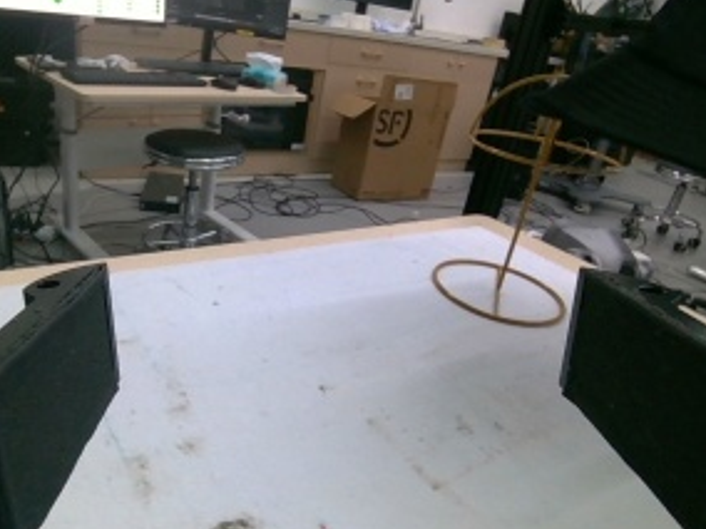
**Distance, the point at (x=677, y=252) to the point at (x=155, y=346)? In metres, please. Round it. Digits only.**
3.6

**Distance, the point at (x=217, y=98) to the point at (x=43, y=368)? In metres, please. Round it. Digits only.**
1.7

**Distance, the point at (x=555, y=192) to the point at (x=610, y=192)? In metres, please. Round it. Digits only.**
0.4

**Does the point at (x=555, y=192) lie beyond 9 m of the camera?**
no

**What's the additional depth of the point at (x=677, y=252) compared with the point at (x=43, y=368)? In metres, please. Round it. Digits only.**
3.4

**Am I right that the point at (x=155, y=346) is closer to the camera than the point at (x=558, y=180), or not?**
yes

